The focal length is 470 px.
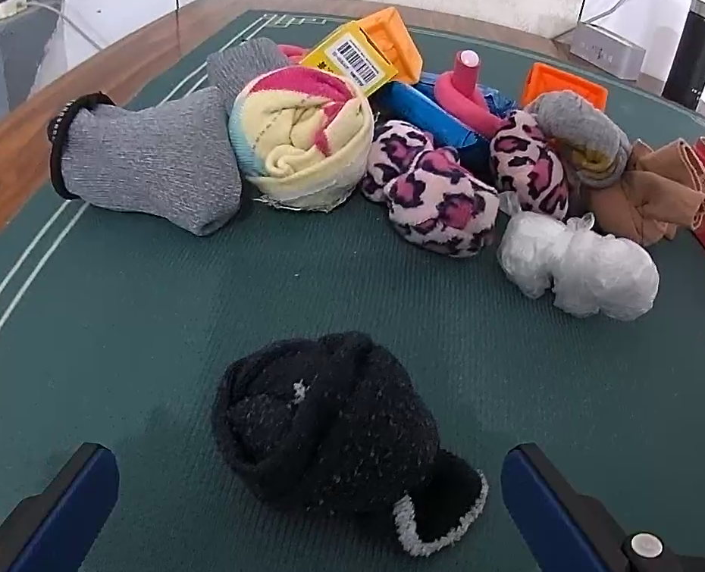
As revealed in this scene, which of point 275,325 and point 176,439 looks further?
point 275,325

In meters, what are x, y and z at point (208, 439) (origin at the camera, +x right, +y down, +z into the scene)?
(-0.047, 0.050, 0.142)

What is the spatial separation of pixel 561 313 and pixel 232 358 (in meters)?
0.148

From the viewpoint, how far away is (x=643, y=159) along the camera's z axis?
220mm

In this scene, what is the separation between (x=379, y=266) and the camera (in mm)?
210

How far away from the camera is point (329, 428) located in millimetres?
107

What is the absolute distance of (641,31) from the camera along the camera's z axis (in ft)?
2.148

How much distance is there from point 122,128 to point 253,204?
0.078 metres

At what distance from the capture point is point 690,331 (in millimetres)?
207

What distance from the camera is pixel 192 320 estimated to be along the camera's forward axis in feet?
0.579

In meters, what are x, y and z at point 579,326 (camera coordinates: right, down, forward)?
(0.106, 0.017, 0.199)

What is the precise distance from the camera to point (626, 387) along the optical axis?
17.7 cm

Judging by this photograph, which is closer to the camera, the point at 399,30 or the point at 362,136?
the point at 362,136

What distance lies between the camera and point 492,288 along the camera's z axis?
209mm

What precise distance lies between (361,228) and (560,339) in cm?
10.8

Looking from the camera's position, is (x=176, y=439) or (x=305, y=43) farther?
(x=305, y=43)

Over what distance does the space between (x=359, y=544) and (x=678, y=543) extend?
12.6 centimetres
